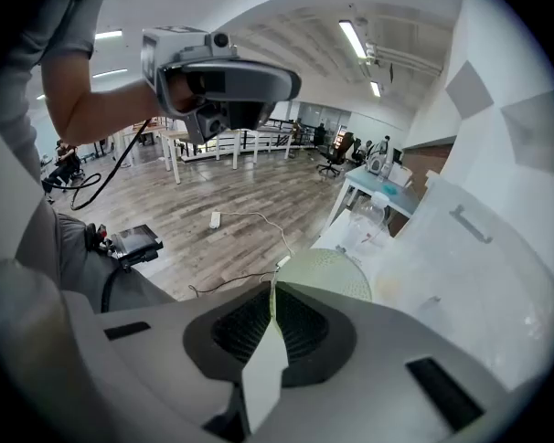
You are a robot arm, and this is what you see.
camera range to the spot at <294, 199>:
2.21 m
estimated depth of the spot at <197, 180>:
2.18 m
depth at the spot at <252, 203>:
1.95 m
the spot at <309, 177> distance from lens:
3.08 m
